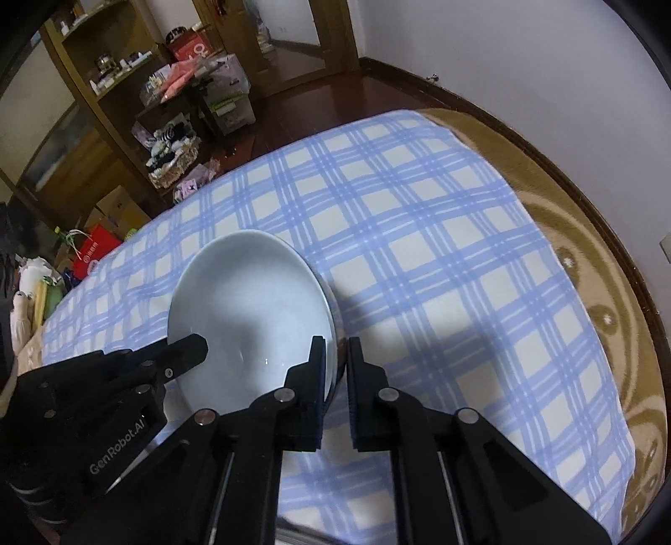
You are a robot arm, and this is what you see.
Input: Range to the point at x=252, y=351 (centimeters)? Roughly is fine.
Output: About 15 centimeters.
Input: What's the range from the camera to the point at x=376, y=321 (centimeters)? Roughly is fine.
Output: About 18 centimeters.
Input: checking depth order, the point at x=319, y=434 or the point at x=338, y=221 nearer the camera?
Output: The point at x=319, y=434.
